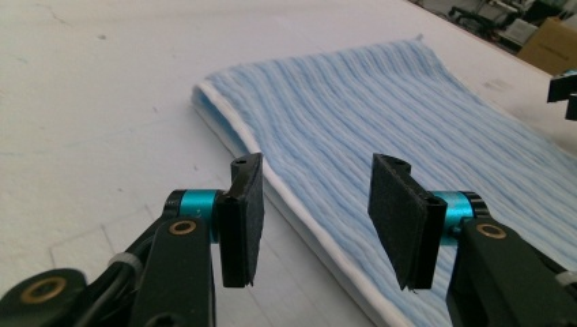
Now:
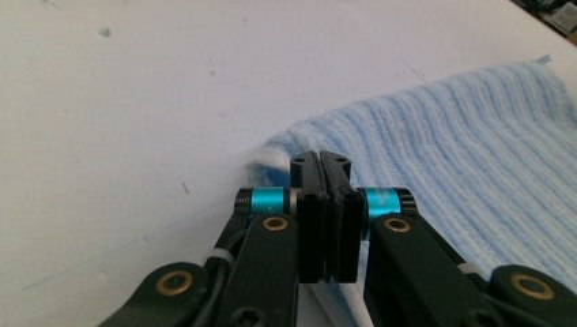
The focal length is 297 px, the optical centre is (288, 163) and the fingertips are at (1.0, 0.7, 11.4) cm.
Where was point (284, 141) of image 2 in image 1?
[216, 80]
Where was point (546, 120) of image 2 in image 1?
[422, 75]
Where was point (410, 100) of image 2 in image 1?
[306, 58]
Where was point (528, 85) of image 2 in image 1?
[405, 52]
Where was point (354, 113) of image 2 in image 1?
[265, 65]
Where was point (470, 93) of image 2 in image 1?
[356, 57]
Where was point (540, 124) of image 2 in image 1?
[417, 77]
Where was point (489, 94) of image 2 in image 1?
[373, 58]
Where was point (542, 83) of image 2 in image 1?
[416, 51]
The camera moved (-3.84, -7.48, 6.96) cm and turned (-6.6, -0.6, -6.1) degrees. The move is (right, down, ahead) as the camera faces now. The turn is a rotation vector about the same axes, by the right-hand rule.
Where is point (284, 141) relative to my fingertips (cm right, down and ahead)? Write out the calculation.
Same point in image 1: (216, 80)
Lens distortion: small
Corrected for the turn = (216, 80) rotated by (6.6, 0.6, 6.1) degrees = (228, 35)
Shift in y = 35 - 141 = -106 px
Pixels from centre = 35 - 163 = -128 px
Depth = (focal length * move down - pixels from centre * move ahead) / shift = (297 * (-7.48) - (-128) * 6.96) / (-106) = (-2221.56 - (-890.88)) / (-106) = -1330.68 / (-106) = 12.6 cm
Right of the camera = (x - centre x) * depth / focal length = (284 - 288) * 12.6 / 297 = -0.2 cm
Down from the camera = (y - centre y) * depth / focal length = (141 - 163) * 12.6 / 297 = -0.9 cm
From the fingertips = (right, down, depth) - fingertips = (-0.2, -0.9, 12.6) - (1.0, 0.7, 11.4) = (-1.2, -1.6, 1.2) cm
If I closed now, would that point be between the fingertips? no
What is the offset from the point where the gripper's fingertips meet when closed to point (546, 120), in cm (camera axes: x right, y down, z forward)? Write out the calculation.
Same point in image 1: (422, 75)
Lens distortion: small
Corrected for the turn = (422, 75) rotated by (6.6, 0.6, 6.1) degrees = (442, 52)
Shift in x = 442 - 546 = -104 px
Pixels from centre = 442 - 288 = 154 px
Depth = (focal length * move right - pixels from centre * move ahead) / shift = (297 * (-3.84) - 154 * 6.96) / (-104) = (-1140.48 - 1071.84) / (-104) = -2212.32 / (-104) = 21.3 cm
Right of the camera ~ 18.7 cm
Down from the camera ~ -3.1 cm
From the fingertips = (right, down, depth) - fingertips = (18.7, -3.1, 21.3) - (1.0, 0.7, 11.4) = (17.7, -3.8, 9.9) cm
If I closed now, would that point be between the fingertips? no
